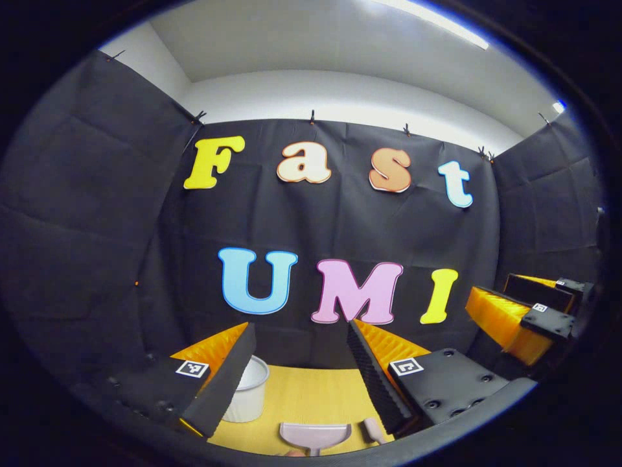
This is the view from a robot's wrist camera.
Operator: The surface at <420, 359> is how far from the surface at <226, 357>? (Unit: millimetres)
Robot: 94 mm
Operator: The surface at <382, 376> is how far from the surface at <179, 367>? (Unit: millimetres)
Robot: 89 mm
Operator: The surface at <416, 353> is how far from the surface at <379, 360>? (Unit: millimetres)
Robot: 21 mm
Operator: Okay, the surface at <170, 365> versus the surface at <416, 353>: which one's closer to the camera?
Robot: The surface at <170, 365>
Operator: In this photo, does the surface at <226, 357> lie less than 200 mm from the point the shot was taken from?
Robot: Yes
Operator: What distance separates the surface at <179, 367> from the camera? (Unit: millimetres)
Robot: 58 mm
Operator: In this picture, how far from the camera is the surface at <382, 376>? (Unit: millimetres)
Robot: 66 mm
